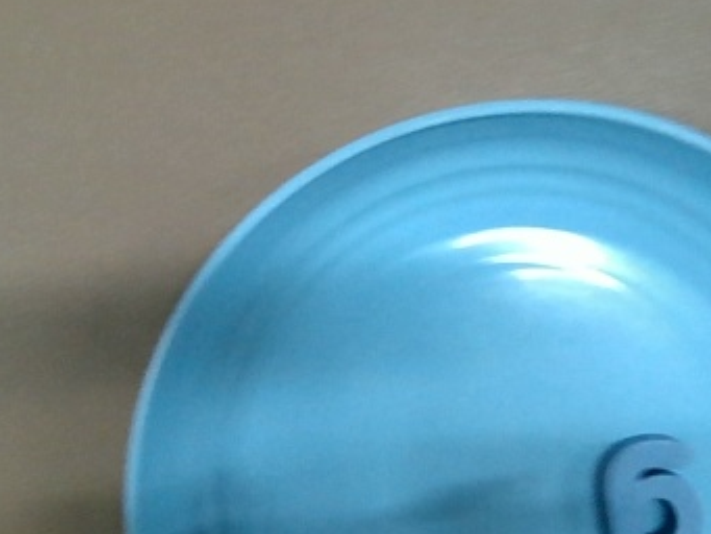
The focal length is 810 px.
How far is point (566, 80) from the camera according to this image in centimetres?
20.8

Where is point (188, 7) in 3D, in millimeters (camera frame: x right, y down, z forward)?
(-44, -69, 217)

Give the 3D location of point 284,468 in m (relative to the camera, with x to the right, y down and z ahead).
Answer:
(-0.018, 0.053, 0.214)

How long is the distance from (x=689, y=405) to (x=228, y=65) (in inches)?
5.94

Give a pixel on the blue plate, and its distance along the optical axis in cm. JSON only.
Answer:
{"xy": [388, 343], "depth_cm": 21.2}

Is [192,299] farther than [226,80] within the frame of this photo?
No

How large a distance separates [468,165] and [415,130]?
19 mm

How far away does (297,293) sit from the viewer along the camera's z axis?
0.208m

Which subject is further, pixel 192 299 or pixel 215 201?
pixel 215 201

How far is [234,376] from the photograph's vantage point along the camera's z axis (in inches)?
8.26

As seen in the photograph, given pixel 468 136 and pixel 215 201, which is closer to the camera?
pixel 468 136

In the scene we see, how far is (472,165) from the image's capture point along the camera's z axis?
0.199 meters

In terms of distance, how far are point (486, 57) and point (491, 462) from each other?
0.107 metres

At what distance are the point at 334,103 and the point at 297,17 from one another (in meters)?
0.025

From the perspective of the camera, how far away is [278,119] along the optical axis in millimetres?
216

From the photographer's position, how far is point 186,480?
20.9 cm

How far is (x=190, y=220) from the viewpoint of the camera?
219mm

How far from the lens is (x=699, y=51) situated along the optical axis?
0.205 meters

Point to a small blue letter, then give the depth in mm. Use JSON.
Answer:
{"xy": [651, 493], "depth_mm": 201}
